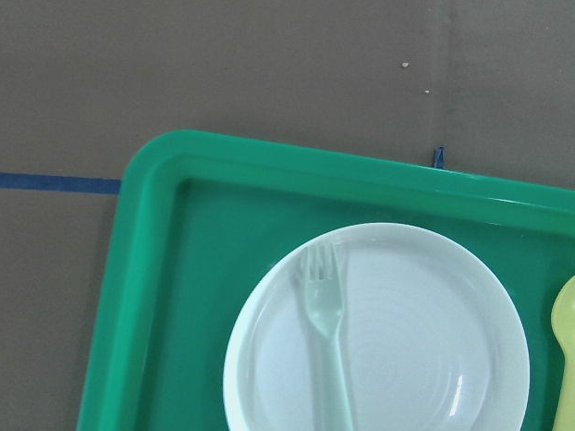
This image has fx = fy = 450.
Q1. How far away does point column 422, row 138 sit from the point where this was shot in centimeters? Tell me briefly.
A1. The z-distance from the camera to point column 422, row 138 is 28cm.

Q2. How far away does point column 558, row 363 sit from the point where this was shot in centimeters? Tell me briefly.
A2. The z-distance from the camera to point column 558, row 363 is 26cm.

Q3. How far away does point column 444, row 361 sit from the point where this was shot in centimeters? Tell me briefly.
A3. The z-distance from the camera to point column 444, row 361 is 26cm.

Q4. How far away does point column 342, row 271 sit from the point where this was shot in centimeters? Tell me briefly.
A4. The z-distance from the camera to point column 342, row 271 is 26cm.

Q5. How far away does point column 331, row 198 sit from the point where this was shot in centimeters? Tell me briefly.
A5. The z-distance from the camera to point column 331, row 198 is 28cm.

